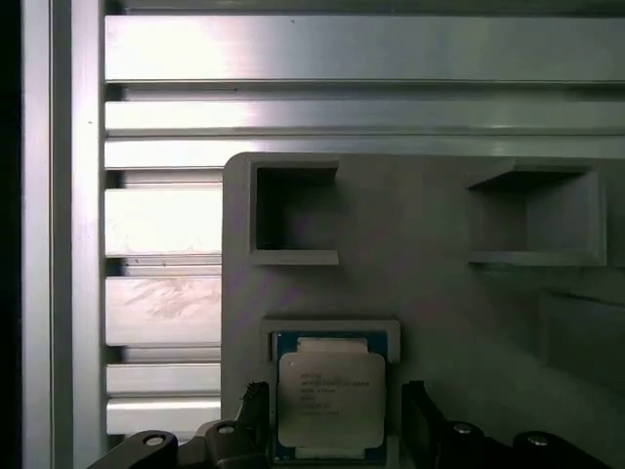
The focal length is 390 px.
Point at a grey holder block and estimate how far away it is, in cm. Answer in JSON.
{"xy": [537, 214], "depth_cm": 16.3}
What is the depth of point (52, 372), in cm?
17.2
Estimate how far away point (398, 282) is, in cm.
17.1
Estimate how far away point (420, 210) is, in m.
0.171
